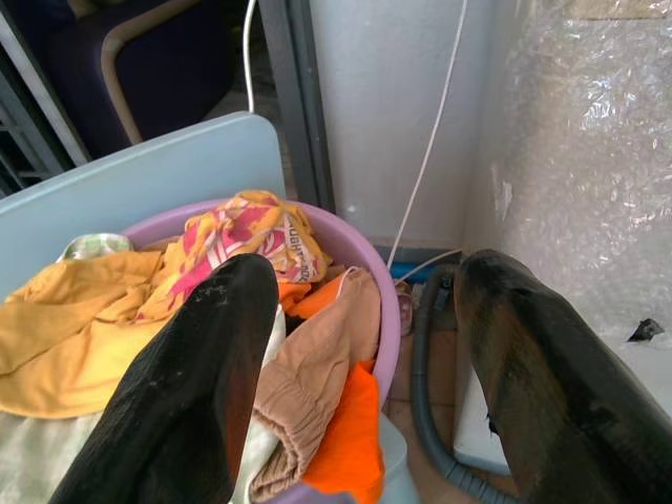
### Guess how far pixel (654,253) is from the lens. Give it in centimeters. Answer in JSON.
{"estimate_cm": 33.2}

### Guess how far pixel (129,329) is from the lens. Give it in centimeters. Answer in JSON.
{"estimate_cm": 31.2}

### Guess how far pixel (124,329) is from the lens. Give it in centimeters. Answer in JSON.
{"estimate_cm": 31.4}

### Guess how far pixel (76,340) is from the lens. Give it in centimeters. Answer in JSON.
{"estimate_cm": 32.7}

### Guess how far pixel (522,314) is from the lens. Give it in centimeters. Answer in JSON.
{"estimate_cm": 7.4}

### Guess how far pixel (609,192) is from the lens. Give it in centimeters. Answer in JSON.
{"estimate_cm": 31.7}

